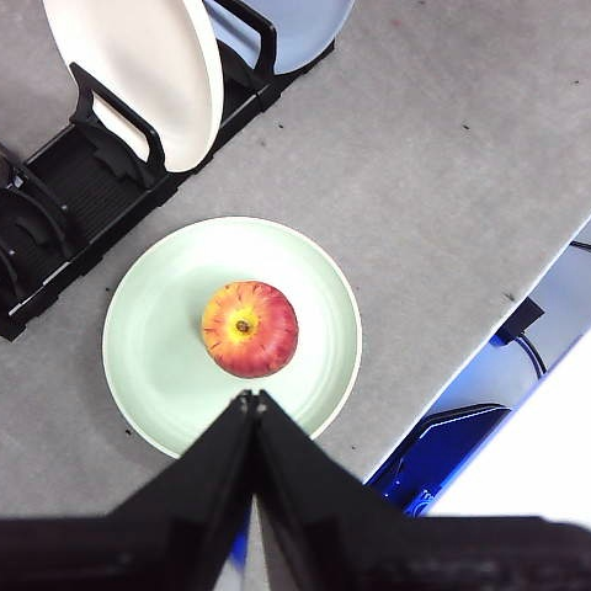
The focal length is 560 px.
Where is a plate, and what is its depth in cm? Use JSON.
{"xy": [171, 358], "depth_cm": 45.1}
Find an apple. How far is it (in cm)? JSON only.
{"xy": [249, 329], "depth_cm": 37.9}
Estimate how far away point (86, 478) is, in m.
0.429
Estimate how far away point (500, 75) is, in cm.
51.5
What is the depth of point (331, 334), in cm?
43.8
